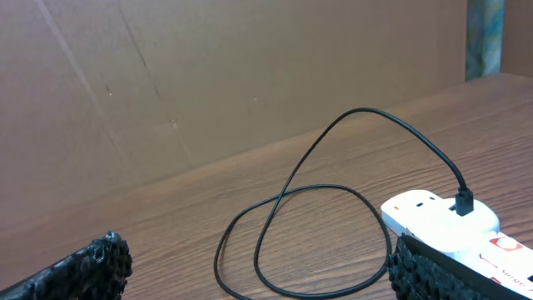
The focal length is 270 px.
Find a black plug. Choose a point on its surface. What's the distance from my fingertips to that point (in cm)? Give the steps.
Where the fingertips would meet: at (263, 248), depth ≈ 9.5 cm
Black plug: at (465, 195), depth ≈ 24.3 cm
Ahead = object depth − fingertip depth = 24.3 − 9.5 = 14.8 cm
Right of the fingertips ≈ 18.2 cm
Down from the fingertips ≈ 0.7 cm
Total distance = √(ahead² + right² + down²) = √(14.8² + 18.2² + 0.7²) = 23.5 cm
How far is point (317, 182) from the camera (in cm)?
43.9
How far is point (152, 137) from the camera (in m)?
0.62
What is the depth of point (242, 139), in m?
0.63
